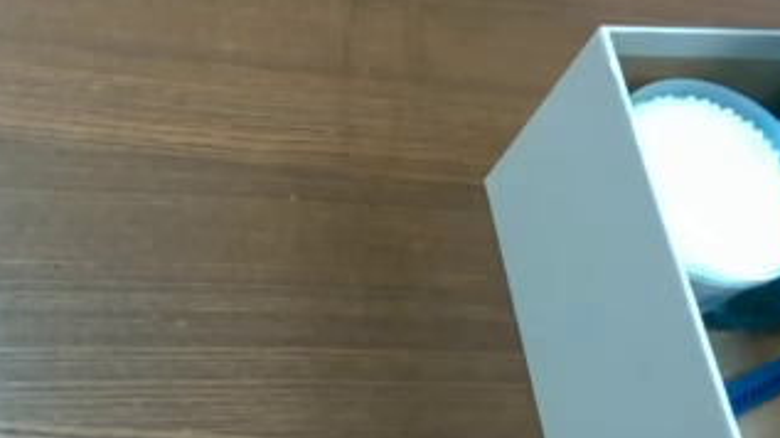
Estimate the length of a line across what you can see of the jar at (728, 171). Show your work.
Physical size ≈ 7.7 cm
Opposite edges: (694, 80), (770, 281)
Size in pixels = √((770 - 694)² + (281 - 80)²) = 215 px
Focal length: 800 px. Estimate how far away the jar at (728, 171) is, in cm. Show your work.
Distance from the camera = focal length × physical size / size in pixels = 800 × 7.7 / 215 = 28.7 cm
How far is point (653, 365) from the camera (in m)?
0.246
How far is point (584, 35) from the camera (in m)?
0.404
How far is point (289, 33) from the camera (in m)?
0.374
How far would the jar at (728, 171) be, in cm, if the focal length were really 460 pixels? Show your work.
Distance from the camera = focal length × physical size / size in pixels = 460 × 7.7 / 215 = 16.5 cm
